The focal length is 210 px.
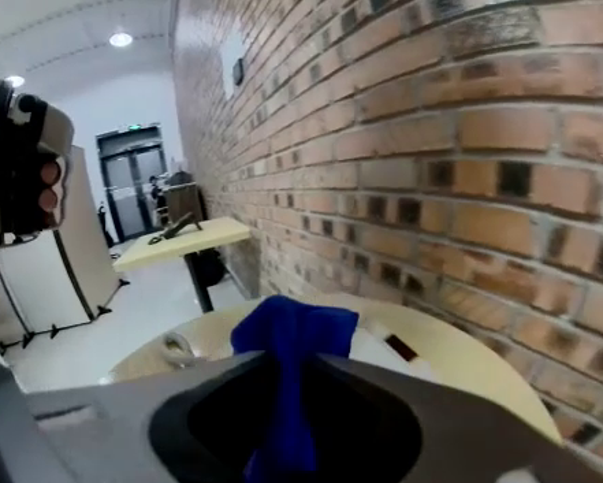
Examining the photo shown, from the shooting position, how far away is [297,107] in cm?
48.3

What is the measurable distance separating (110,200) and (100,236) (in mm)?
3657

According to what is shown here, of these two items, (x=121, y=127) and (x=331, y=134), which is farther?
(x=121, y=127)

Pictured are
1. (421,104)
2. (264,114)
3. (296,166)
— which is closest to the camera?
(421,104)

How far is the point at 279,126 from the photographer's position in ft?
1.89

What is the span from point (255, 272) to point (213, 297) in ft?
2.85

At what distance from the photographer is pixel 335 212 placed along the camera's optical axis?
0.47 m

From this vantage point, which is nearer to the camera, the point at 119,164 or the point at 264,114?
the point at 264,114

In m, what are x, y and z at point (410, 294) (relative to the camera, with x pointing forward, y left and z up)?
(0.349, -0.201, -0.096)

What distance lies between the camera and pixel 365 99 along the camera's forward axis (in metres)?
0.32

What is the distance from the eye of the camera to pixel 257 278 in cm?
121.0

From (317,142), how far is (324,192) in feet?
0.38

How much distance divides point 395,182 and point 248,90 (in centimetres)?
71.3

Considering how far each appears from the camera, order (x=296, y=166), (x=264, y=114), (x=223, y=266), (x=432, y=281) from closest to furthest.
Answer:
(x=432, y=281), (x=296, y=166), (x=264, y=114), (x=223, y=266)

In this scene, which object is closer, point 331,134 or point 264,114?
point 331,134

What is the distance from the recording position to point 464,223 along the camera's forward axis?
9.63 inches

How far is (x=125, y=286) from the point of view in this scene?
81.07 inches

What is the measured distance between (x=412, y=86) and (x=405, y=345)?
0.34m

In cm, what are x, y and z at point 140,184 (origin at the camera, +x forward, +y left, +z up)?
(454.6, 428.5, 158.8)

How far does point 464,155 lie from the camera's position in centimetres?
22.1

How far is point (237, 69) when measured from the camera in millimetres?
697

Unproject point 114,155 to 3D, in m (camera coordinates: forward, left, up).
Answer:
(4.005, 4.839, 2.322)

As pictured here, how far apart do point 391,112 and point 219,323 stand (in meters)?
0.46
